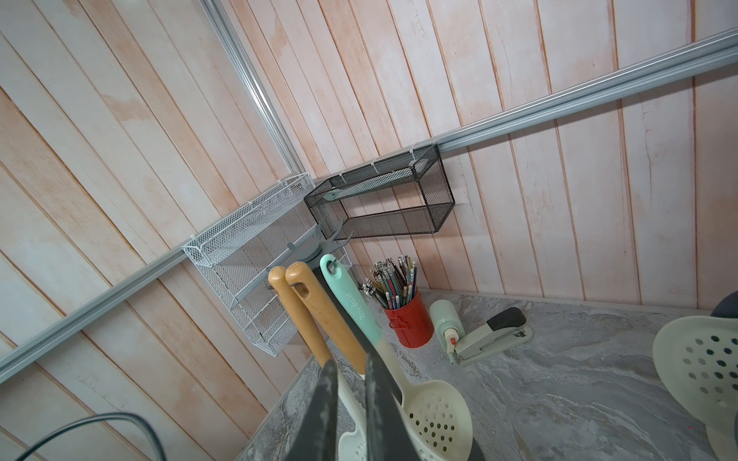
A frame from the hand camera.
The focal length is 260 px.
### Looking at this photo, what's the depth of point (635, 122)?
It's roughly 38.0 centimetres from the lens.

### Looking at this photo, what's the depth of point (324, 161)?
It's roughly 78.5 centimetres from the lens.

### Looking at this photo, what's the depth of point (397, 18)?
It's roughly 49.3 centimetres from the lens.

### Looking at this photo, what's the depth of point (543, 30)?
It's roughly 39.0 centimetres from the lens.

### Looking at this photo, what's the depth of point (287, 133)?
It's roughly 81.3 centimetres from the lens.

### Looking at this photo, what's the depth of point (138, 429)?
It's roughly 53.4 centimetres from the lens.

